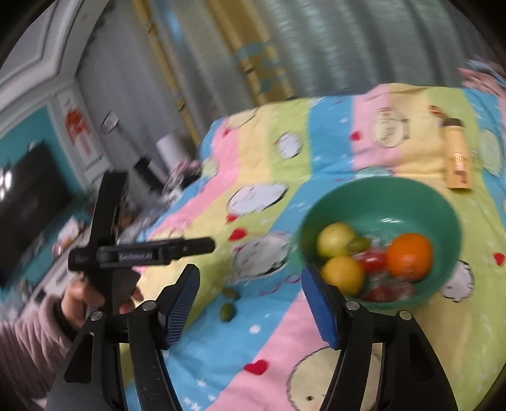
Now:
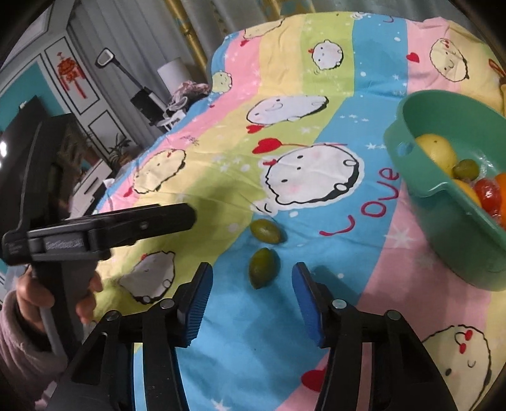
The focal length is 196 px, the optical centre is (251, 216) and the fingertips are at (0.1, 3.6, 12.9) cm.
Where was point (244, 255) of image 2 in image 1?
[218, 306]
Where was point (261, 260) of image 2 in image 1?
[225, 309]
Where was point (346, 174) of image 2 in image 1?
[282, 255]
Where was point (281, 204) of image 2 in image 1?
[241, 277]
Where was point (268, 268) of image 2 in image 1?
[229, 313]
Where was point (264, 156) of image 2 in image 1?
[235, 243]
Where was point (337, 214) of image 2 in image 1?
[271, 282]
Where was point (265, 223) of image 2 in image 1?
[229, 289]
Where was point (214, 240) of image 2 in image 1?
[202, 296]
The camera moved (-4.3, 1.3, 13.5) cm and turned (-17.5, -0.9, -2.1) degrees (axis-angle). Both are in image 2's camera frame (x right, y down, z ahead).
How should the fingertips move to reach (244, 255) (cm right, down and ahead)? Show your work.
Same point in image 1: (218, 306)
Lens distortion: too large to triangulate
Depth ≈ 16.5 cm
Right of the camera = (x - centre x) * depth / focal length = (244 - 251) * 16.5 / 196 = -0.6 cm
Down from the camera = (y - centre y) * depth / focal length = (255 - 216) * 16.5 / 196 = 3.3 cm
Offset = (right, down, depth) - fingertips = (-0.6, 3.3, 16.5) - (0.1, 3.6, 12.9) = (-0.7, -0.3, 3.6) cm
Between the fingers? no
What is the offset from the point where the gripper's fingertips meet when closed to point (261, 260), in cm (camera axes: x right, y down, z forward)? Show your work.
Same point in image 1: (225, 309)
Lens distortion: too large to triangulate
Depth ≈ 14.2 cm
Right of the camera = (x - centre x) * depth / focal length = (261 - 251) * 14.2 / 196 = 0.7 cm
Down from the camera = (y - centre y) * depth / focal length = (260 - 216) * 14.2 / 196 = 3.2 cm
Offset = (right, down, depth) - fingertips = (0.7, 3.2, 14.2) - (0.1, 3.6, 12.9) = (0.6, -0.4, 1.3) cm
Between the fingers? maybe
